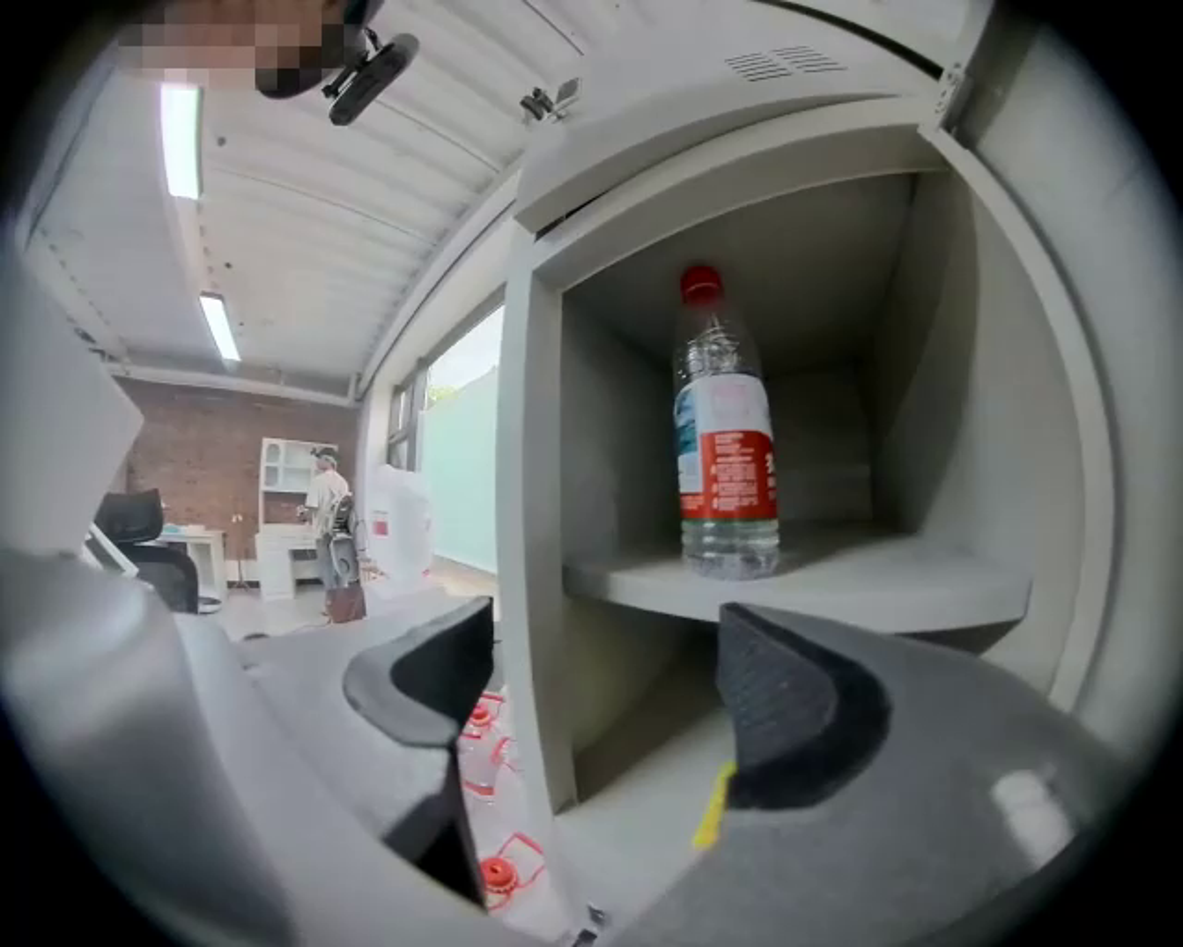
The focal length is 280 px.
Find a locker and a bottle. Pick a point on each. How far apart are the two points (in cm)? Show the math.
Locker: at (533, 555), depth ≈ 15.6 cm
Bottle: at (725, 442), depth ≈ 15.5 cm
Difference across the image ≈ 13.0 cm
Depth difference = 15.6 − 15.5 = 0.1 cm
Straight-line distance = √(difference across the image² + depth difference²) = √(13.0² + 0.1²) = 13.0 cm
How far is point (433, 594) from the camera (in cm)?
100.5
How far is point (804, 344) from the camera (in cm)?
29.3
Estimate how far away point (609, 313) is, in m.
0.258
